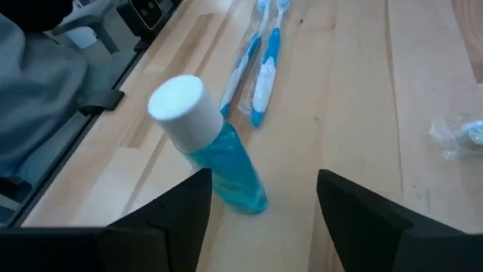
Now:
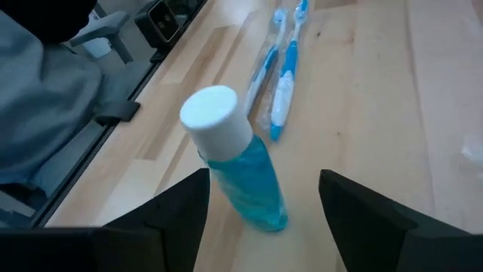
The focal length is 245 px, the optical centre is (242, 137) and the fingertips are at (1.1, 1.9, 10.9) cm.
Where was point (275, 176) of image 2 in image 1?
[250, 161]
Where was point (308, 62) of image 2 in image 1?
[290, 48]
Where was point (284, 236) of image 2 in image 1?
[262, 217]
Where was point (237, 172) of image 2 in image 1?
[210, 159]
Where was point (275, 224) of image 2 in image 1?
[253, 207]
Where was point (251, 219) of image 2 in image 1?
[230, 202]
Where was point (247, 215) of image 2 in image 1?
[226, 199]
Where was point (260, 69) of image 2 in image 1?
[243, 56]
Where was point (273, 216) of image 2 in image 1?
[251, 199]
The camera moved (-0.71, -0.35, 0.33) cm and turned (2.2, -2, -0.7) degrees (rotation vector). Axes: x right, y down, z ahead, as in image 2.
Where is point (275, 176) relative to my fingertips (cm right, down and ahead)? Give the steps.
Same point in image 1: (250, 161)
Lens distortion: small
Without the rotation = (250, 161) rotated by (-2.2, 2, 0.7) degrees = (258, 171)
Parallax in x = 258 - 275 = -17 px
Pixels from centre = 258 - 242 = 16 px
Depth = (focal length * move right - pixels from centre * move ahead) / parallax = (245 * (-0.71) - 16 * 0.33) / (-17) = (-173.95 - 5.28) / (-17) = -179.23 / (-17) = 10.5 cm
Right of the camera = (x - centre x) * depth / focal length = (275 - 242) * 10.5 / 245 = 1.4 cm
Down from the camera = (y - centre y) * depth / focal length = (176 - 137) * 10.5 / 245 = 1.7 cm
From the fingertips = (right, down, depth) - fingertips = (1.4, 1.7, 10.5) - (1.1, 1.9, 10.9) = (0.3, -0.2, -0.4) cm
Is that point where the fingertips would close? yes
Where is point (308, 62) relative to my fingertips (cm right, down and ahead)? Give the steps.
Same point in image 1: (290, 48)
Lens distortion: small
Without the rotation = (290, 48) rotated by (-2.2, 2, 0.7) degrees = (299, 59)
Parallax in x = 299 - 308 = -9 px, too small to triangulate
Depth by eye ≈ 22.4 cm
Right of the camera = (x - centre x) * depth / focal length = (308 - 242) * 22.4 / 245 = 6.0 cm
Down from the camera = (y - centre y) * depth / focal length = (62 - 137) * 22.4 / 245 = -6.9 cm
From the fingertips = (right, down, depth) - fingertips = (6.0, -6.9, 22.4) - (1.1, 1.9, 10.9) = (4.9, -8.8, 11.5) cm
Is that point where the fingertips would close? no
